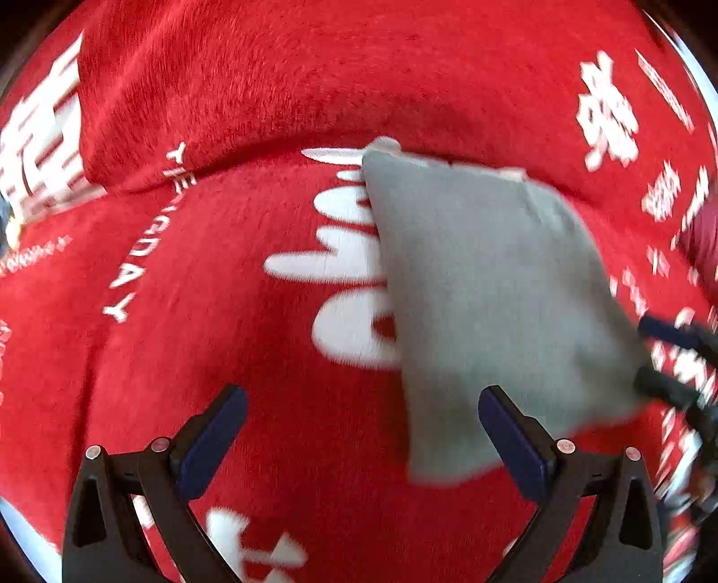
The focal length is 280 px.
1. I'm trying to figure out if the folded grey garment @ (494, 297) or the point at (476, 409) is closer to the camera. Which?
The point at (476, 409)
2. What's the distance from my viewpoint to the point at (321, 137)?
25.7cm
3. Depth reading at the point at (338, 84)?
19.7cm
